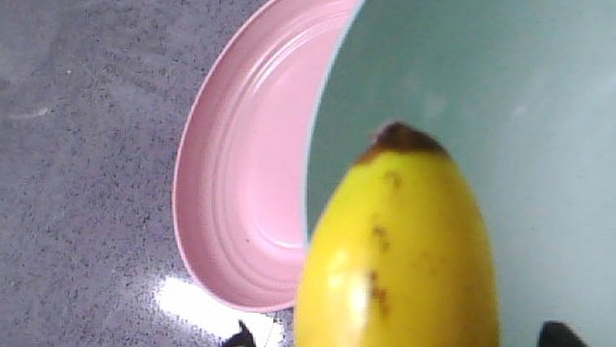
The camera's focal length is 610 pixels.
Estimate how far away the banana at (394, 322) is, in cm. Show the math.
Physical span: about 3.4 cm
Endpoints: (295, 318), (498, 328)
Span in pixels = sqrt((498 - 295)^2 + (328 - 318)^2) = 203 px
Depth = focal length * physical span / span in pixels = 610 * 3.4 / 203 = 10.2 cm
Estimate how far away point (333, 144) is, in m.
0.23
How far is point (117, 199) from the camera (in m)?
0.50
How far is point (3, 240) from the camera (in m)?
0.62
